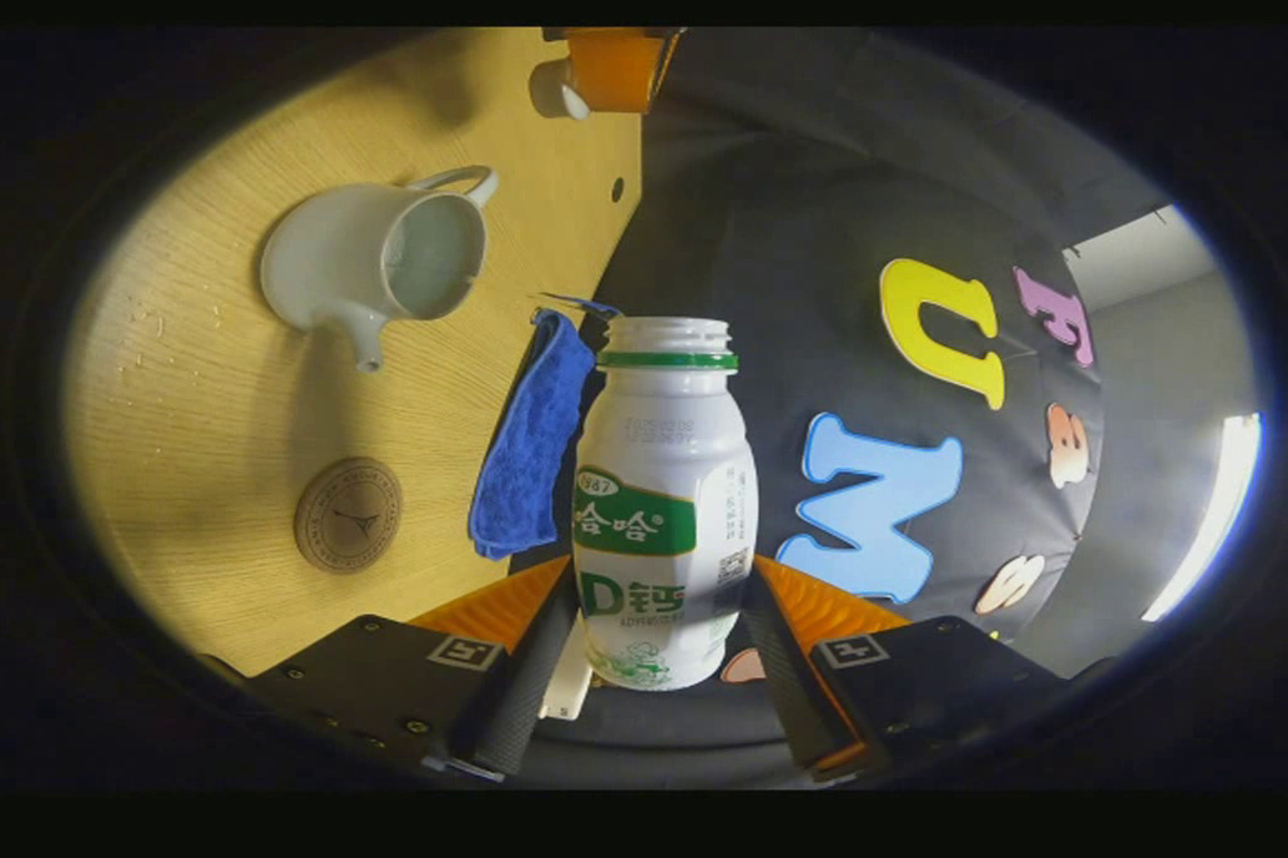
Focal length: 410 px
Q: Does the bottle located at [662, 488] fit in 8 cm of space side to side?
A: Yes
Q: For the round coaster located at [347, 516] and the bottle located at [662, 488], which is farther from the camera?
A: The round coaster
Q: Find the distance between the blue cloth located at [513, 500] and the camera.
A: 12.9 in
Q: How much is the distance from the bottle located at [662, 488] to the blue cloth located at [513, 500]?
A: 10.1 in
